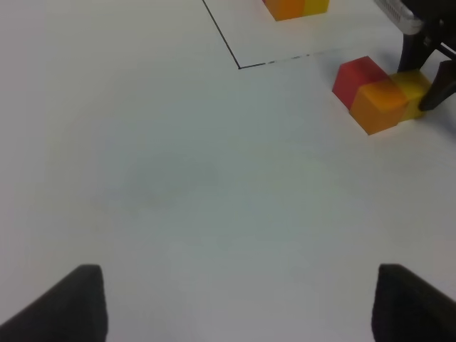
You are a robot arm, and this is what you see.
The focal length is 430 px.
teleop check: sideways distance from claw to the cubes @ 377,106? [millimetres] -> Right: 148 mm.
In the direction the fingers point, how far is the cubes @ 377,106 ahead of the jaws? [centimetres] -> Around 33.4 cm.
